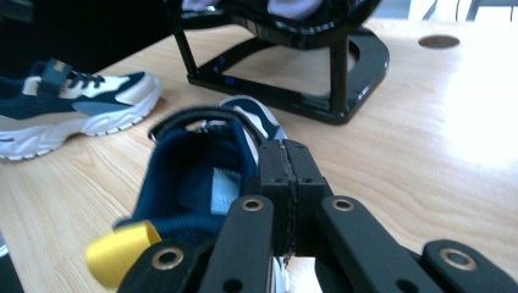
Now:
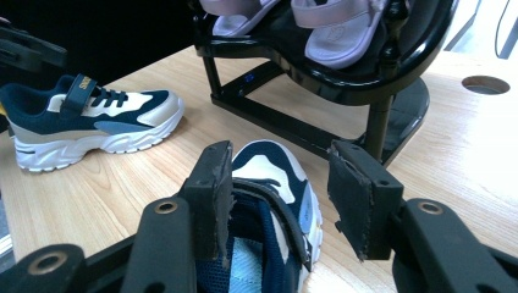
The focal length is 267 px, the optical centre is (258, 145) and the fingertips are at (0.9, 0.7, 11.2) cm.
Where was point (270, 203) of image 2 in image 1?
[241, 121]
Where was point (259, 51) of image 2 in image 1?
[227, 19]
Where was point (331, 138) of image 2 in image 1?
[303, 97]
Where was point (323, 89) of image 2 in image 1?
[287, 40]
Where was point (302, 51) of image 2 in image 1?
[265, 10]
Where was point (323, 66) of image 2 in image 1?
[285, 19]
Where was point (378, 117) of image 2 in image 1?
[339, 62]
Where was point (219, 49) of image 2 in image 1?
[189, 22]
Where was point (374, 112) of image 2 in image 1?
[335, 58]
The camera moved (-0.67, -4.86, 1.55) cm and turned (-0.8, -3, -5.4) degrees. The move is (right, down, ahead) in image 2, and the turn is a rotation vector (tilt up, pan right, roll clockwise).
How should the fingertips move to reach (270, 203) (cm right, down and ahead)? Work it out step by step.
In image 1: (241, 121)
Lens distortion: small
Corrected for the turn = (241, 121) rotated by (0.8, 3, 5.4) degrees = (257, 116)
Parallax in y = 116 − 203 = -87 px
Pixels from centre = 116 − 145 = -29 px
Depth = (focal length × move down − pixels from centre × move ahead) / parallax = (267 × (-4.86) − (-29) × 1.55) / (-87) = (-1297.62 − (-44.95)) / (-87) = -1252.67 / (-87) = 14.4 cm
Right of the camera = (x − centre x) × depth / focal length = (270 − 258) × 14.4 / 267 = 0.6 cm
Down from the camera = (y − centre y) × depth / focal length = (203 − 145) × 14.4 / 267 = 3.1 cm
Offset = (right, down, depth) − fingertips = (0.6, 3.1, 14.4) − (0.9, 0.7, 11.2) = (-0.3, 2.4, 3.2) cm
Between the fingers? no
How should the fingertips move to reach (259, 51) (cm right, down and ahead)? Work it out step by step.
In image 1: (227, 19)
Lens distortion: small
Corrected for the turn = (227, 19) rotated by (0.8, 3, 5.4) degrees = (253, 13)
Parallax in y = 13 − 51 = -38 px
Pixels from centre = 13 − 145 = -132 px
Depth = (focal length × move down − pixels from centre × move ahead) / parallax = (267 × (-4.86) − (-132) × 1.55) / (-38) = (-1297.62 − (-204.6)) / (-38) = -1093.02 / (-38) = 28.8 cm
Right of the camera = (x − centre x) × depth / focal length = (259 − 258) × 28.8 / 267 = 0.1 cm
Down from the camera = (y − centre y) × depth / focal length = (51 − 145) × 28.8 / 267 = -10.1 cm
Offset = (right, down, depth) − fingertips = (0.1, -10.1, 28.8) − (0.9, 0.7, 11.2) = (-0.8, -10.8, 17.6) cm
Between the fingers? no
